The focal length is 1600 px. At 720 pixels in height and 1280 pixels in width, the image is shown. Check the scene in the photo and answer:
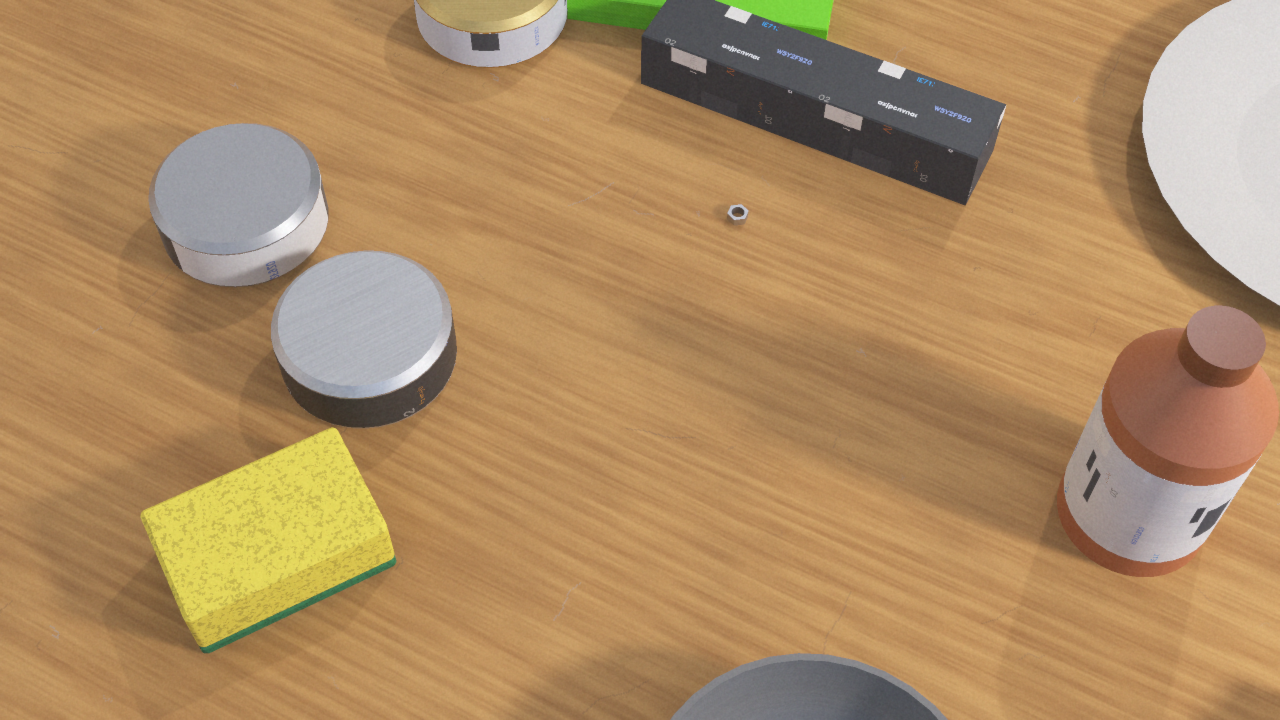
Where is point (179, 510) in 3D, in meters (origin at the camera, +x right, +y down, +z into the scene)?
(-0.199, 0.065, 0.691)

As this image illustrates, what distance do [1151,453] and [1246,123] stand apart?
30.2cm

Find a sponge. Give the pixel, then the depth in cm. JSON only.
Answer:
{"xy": [269, 539], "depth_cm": 68.3}

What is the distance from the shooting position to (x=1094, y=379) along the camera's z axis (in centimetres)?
77.4

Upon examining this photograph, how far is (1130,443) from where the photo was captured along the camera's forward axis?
64.6cm

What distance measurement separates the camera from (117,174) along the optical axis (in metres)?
0.842

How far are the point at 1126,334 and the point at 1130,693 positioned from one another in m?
0.190

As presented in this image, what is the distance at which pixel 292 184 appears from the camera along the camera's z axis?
31.25 inches

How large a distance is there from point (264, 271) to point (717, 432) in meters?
0.239

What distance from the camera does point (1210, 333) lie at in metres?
0.618

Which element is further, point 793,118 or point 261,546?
point 793,118

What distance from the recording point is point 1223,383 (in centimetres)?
61.7

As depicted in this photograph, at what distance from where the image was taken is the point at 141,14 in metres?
0.908

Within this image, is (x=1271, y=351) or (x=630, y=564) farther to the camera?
(x=1271, y=351)

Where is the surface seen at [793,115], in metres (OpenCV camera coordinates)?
(0.081, -0.129, 0.841)

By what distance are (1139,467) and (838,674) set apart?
149 millimetres

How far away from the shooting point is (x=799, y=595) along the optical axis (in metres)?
0.709

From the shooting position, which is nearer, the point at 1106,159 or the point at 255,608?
the point at 255,608
